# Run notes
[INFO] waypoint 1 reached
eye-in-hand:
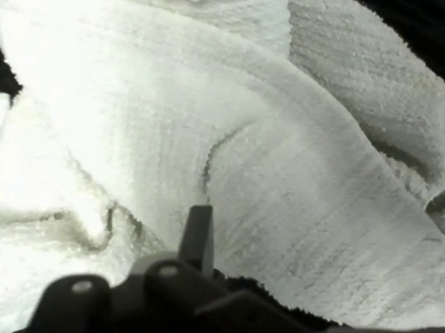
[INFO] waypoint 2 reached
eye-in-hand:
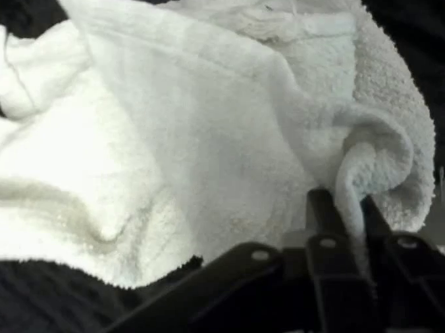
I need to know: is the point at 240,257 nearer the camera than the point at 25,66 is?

Yes

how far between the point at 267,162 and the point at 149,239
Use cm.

Approx. 7.7 cm

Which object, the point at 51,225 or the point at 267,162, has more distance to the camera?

The point at 51,225

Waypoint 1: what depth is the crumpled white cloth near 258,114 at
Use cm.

Approx. 16.9 cm

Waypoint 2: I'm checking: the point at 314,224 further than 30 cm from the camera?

No

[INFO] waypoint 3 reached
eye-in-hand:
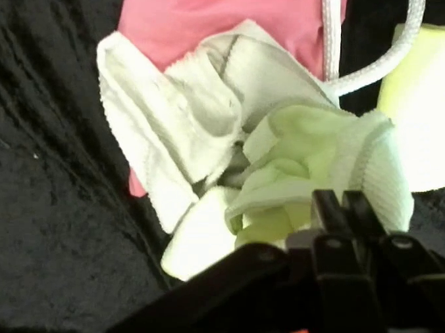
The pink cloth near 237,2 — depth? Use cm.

Approx. 34.4 cm

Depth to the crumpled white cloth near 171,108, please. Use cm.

Approx. 37.2 cm

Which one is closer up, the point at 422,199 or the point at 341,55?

The point at 341,55

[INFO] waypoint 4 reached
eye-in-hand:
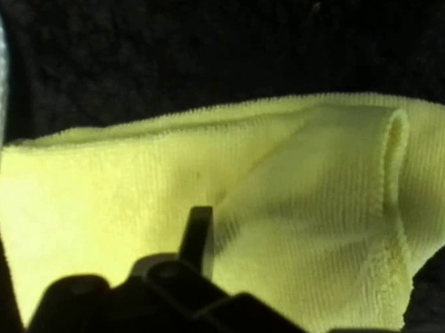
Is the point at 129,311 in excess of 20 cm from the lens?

No

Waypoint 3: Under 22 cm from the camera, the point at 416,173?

No

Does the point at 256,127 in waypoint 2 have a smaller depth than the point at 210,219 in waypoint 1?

No

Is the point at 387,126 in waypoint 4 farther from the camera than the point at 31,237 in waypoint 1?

No

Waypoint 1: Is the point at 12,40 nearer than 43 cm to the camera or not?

Yes

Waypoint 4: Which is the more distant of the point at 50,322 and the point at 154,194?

The point at 154,194

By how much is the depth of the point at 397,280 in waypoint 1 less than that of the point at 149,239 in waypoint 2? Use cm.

5.5 cm

